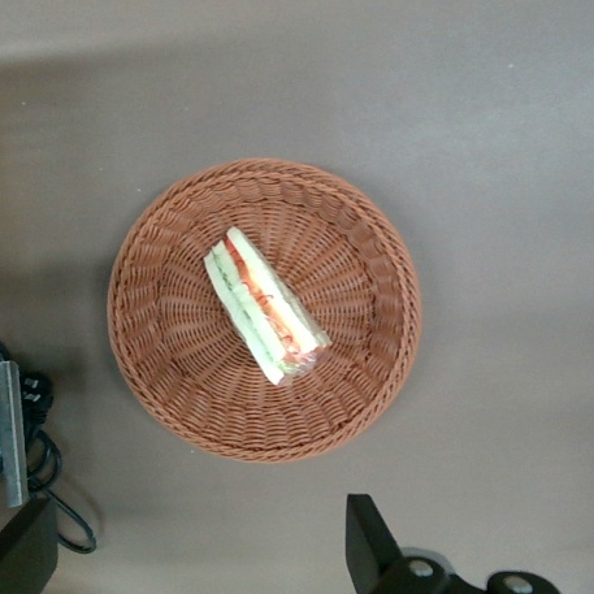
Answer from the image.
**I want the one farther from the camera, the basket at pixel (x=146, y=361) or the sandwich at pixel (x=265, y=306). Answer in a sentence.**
Depth comparison of the basket at pixel (x=146, y=361) and the sandwich at pixel (x=265, y=306): the farther is the basket.

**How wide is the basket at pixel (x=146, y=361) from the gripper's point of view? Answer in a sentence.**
The real-world width of the basket at pixel (x=146, y=361) is close to 293 mm.

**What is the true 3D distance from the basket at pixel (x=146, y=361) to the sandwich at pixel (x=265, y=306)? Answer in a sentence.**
The basket at pixel (x=146, y=361) and the sandwich at pixel (x=265, y=306) are 154 mm apart.

